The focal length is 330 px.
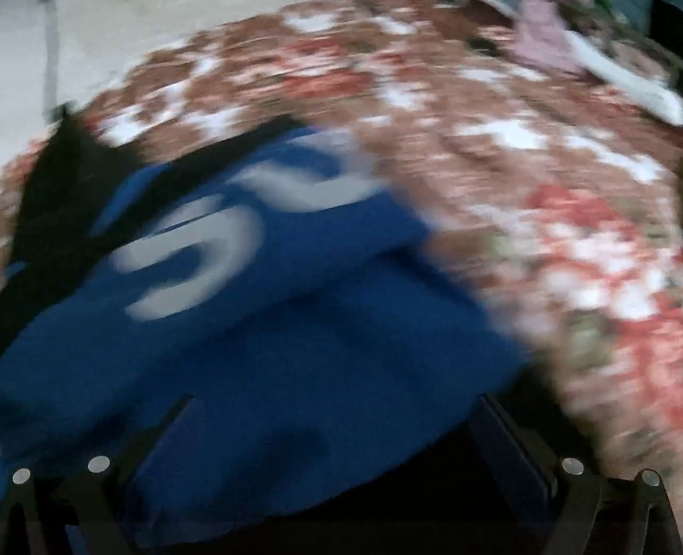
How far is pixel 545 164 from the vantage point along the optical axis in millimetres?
306

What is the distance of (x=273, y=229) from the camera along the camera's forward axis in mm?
199

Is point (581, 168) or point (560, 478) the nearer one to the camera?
point (560, 478)

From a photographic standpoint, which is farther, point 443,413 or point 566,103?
point 566,103

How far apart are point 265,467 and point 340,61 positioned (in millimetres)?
622

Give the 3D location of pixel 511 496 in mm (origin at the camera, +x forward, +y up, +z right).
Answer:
(68, -62, 50)

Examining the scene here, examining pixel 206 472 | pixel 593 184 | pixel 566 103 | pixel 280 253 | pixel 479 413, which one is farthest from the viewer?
pixel 566 103

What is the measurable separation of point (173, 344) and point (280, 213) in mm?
106

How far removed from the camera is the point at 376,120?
0.361 m

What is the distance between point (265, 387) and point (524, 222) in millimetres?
241

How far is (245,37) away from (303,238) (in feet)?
2.154

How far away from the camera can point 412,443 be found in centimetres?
14.4

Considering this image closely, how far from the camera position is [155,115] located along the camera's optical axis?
46.7 cm

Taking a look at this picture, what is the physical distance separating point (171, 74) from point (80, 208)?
0.414m

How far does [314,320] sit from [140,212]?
0.213 m

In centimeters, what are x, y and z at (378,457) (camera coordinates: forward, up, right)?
(14.1, -8.7, 1.9)

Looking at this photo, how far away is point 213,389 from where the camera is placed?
0.163m

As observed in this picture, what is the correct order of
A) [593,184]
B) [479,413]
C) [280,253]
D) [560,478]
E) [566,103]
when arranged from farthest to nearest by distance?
[566,103] > [593,184] > [280,253] > [479,413] > [560,478]

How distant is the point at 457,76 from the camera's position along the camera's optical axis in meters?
0.462

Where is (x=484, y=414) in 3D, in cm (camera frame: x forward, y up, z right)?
(9.8, -4.6, 5.0)

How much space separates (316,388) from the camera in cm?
16.2

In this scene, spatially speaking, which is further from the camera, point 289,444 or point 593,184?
point 593,184

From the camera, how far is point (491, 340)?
177mm
